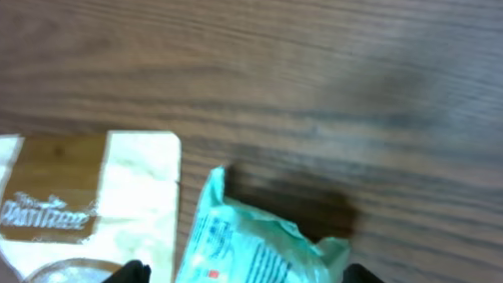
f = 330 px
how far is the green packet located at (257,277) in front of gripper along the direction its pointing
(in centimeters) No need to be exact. ~4 centimeters.
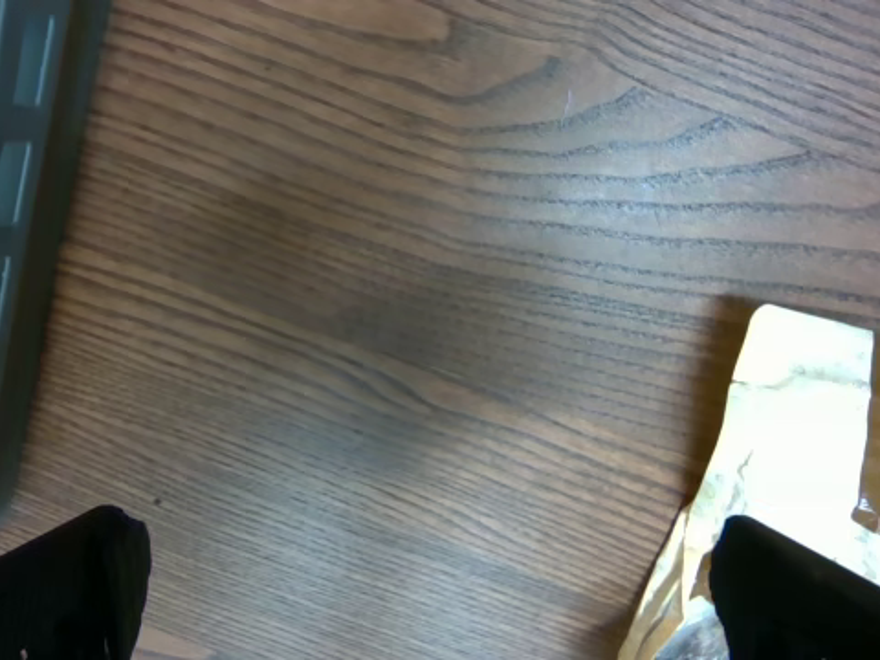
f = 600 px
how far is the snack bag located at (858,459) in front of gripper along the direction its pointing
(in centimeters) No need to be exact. ~10 centimeters.
